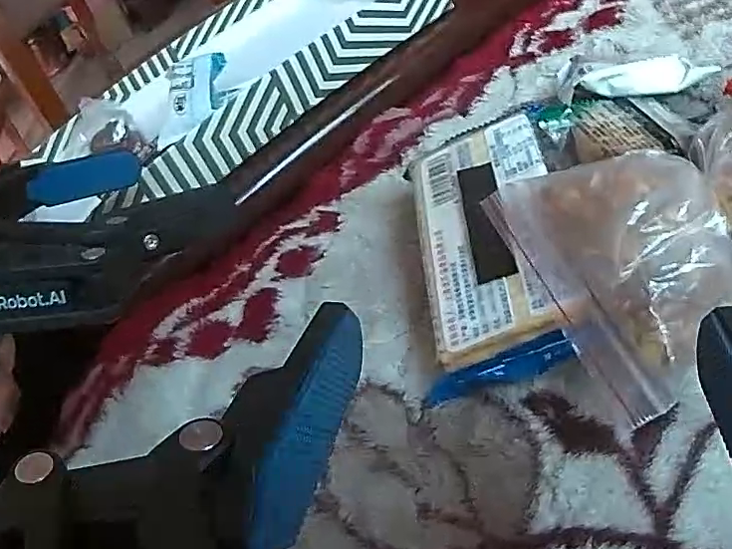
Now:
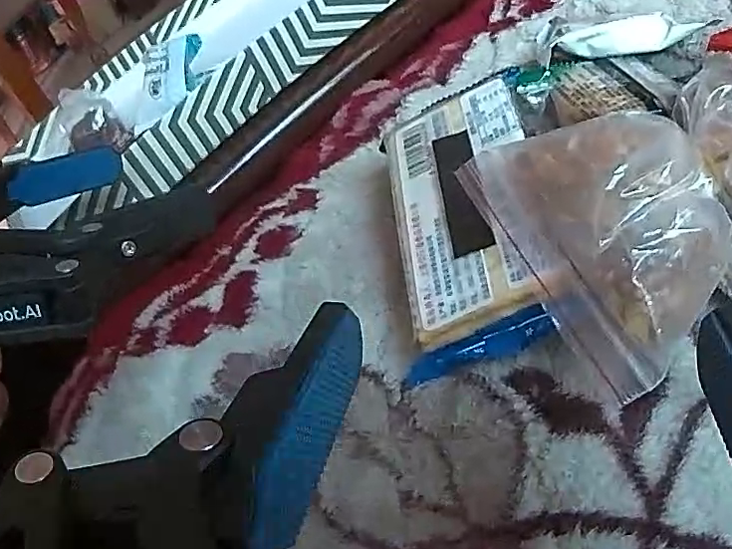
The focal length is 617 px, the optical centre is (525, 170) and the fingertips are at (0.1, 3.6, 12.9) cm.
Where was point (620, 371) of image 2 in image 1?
[635, 395]
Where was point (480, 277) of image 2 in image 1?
[502, 303]
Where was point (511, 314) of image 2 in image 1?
[531, 339]
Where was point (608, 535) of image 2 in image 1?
out of view
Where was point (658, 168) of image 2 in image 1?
[676, 206]
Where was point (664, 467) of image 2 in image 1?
[672, 487]
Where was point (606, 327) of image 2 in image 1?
[622, 354]
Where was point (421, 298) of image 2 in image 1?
[445, 321]
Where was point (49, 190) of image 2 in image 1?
[70, 191]
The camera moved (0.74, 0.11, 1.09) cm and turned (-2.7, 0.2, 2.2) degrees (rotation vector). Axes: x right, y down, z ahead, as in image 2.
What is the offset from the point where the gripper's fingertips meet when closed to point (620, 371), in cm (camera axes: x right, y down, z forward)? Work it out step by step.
Same point in image 1: (635, 395)
Lens distortion: too large to triangulate
Depth: about 15.9 cm
Right of the camera: about 2.6 cm
Down from the camera: about 5.4 cm
Offset = (right, down, depth) - fingertips = (2.6, 5.4, 15.9) - (0.1, 3.6, 12.9) = (2.5, 1.8, 3.0) cm
Between the fingers? no
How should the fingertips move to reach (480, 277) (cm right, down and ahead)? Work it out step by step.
Same point in image 1: (502, 303)
Lens distortion: small
Without the rotation = (502, 303) rotated by (2.7, -0.2, -2.2) degrees = (505, 274)
Parallax in x = 505 - 480 = 25 px
Pixels from centre = 505 - 525 = -20 px
Depth = (focal length * move right - pixels from centre * move ahead) / parallax = (617 * 0.74 - (-20) * 1.09) / 25 = (456.58 - (-21.8)) / 25 = 478.38 / 25 = 19.1 cm
Right of the camera = (x - centre x) * depth / focal length = (480 - 525) * 19.1 / 617 = -1.4 cm
Down from the camera = (y - centre y) * depth / focal length = (277 - 170) * 19.1 / 617 = 3.3 cm
Offset = (right, down, depth) - fingertips = (-1.4, 3.3, 19.1) - (0.1, 3.6, 12.9) = (-1.5, -0.3, 6.2) cm
Between the fingers? no
